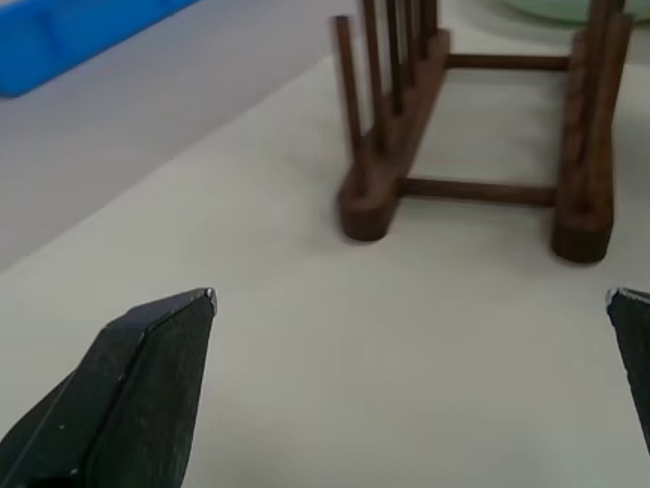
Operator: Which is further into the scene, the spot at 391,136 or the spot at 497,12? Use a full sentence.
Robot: For the spot at 391,136 versus the spot at 497,12, the deeper object is the spot at 497,12.
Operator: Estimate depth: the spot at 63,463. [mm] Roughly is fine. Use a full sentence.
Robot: The camera depth at the spot at 63,463 is 60 millimetres.
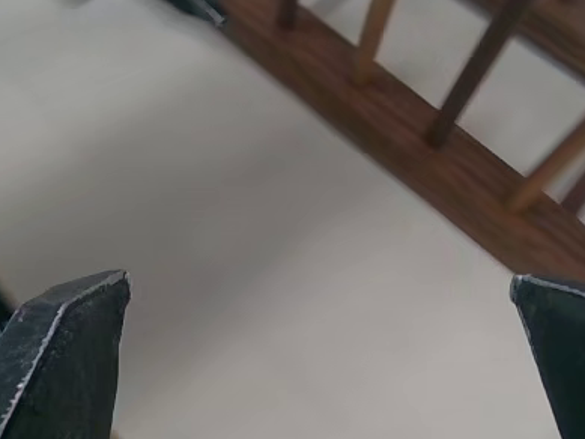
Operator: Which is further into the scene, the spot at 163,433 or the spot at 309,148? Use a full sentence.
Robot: For the spot at 163,433 versus the spot at 309,148, the deeper object is the spot at 309,148.
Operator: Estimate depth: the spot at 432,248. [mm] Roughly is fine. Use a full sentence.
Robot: The camera depth at the spot at 432,248 is 238 millimetres.
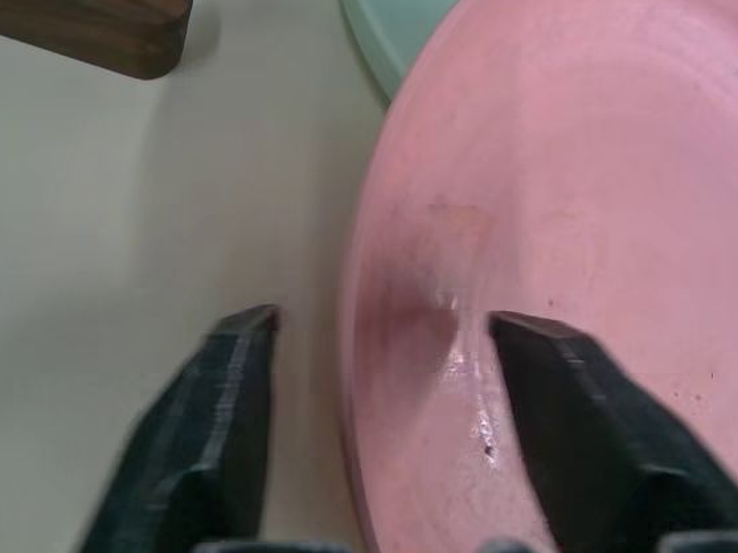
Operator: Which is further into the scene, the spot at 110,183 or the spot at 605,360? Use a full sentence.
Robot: For the spot at 110,183 versus the spot at 605,360, the deeper object is the spot at 110,183.
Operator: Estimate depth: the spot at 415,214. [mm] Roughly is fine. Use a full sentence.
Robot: The camera depth at the spot at 415,214 is 111 millimetres.
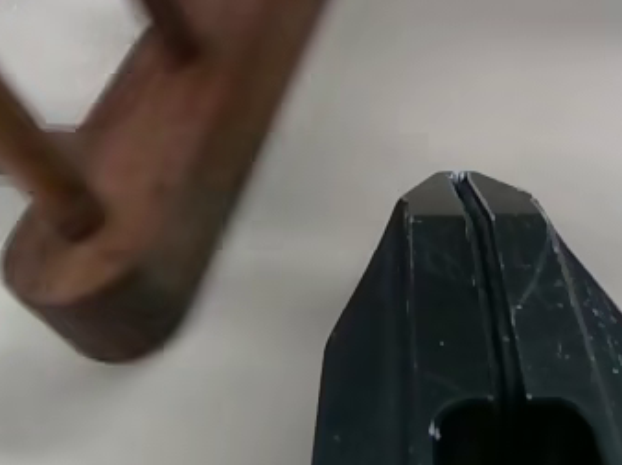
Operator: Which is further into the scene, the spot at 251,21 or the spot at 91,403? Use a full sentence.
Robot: For the spot at 251,21 versus the spot at 91,403, the deeper object is the spot at 251,21.
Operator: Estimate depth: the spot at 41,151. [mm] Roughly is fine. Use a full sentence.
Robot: The camera depth at the spot at 41,151 is 107 millimetres.
